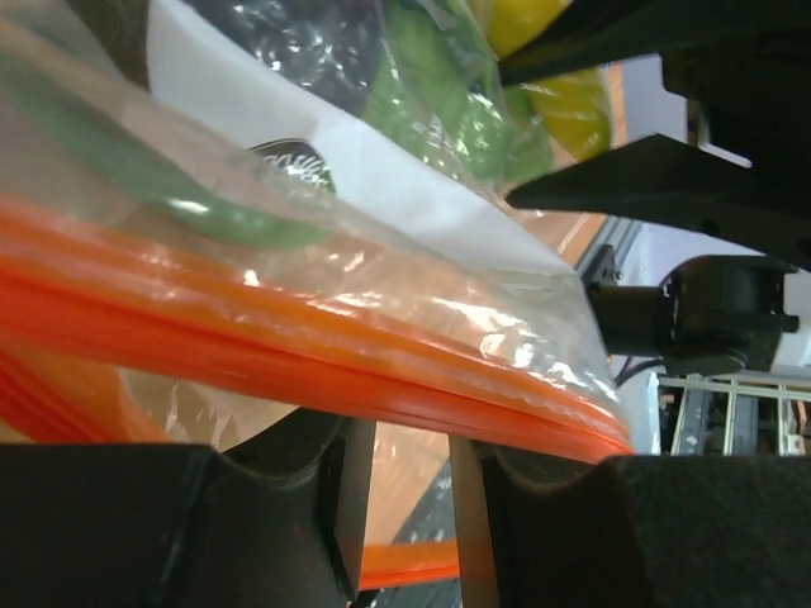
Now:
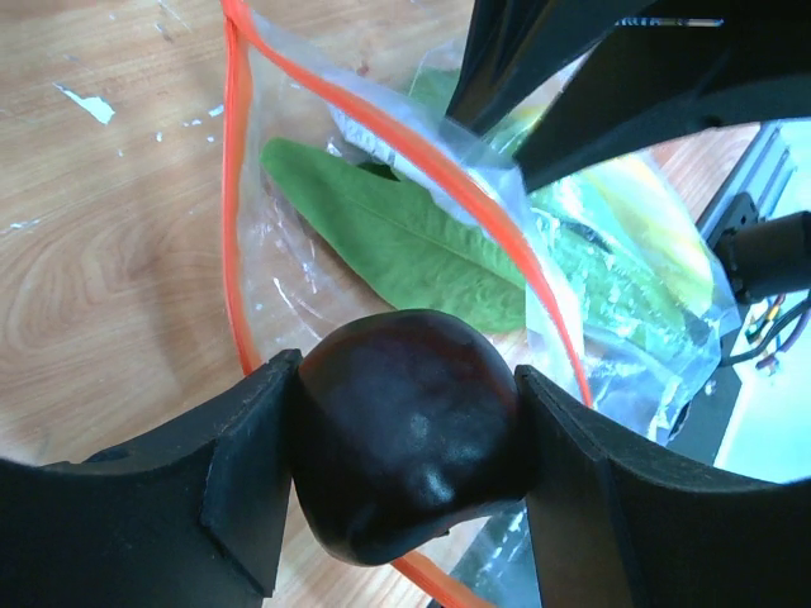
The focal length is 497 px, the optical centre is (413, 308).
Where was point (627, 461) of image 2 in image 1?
on the gripper
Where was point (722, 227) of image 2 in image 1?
[589, 279]
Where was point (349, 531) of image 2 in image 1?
moved
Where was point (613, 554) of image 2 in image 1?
on the gripper
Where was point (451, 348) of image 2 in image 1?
moved
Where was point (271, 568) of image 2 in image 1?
on the gripper
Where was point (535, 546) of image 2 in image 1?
on the gripper
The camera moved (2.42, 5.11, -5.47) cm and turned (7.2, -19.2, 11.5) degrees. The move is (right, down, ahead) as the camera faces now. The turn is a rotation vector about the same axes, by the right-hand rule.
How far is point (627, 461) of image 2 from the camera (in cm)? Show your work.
In image 1: it moves with the camera, so can't triangulate
Estimated depth ≈ 7.5 cm
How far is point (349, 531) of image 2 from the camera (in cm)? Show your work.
In image 1: it moved, so can't triangulate
Estimated depth ≈ 10.3 cm
